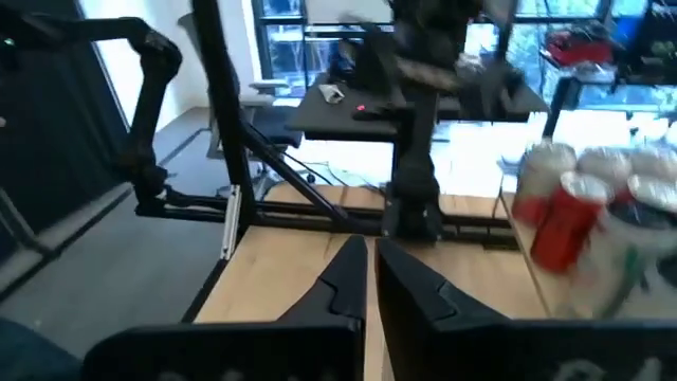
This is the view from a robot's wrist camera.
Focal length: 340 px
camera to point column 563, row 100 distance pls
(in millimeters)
Point column 563, row 100 sits about 2286 millimeters away.
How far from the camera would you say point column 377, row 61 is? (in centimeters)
29.1 centimeters or so.
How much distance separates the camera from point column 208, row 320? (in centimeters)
Approximately 57.1 centimeters.
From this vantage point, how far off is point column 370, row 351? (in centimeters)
About 51.9 centimeters from the camera.
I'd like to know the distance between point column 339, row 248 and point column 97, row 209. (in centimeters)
~225.8 centimeters
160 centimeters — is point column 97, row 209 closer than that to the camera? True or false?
false
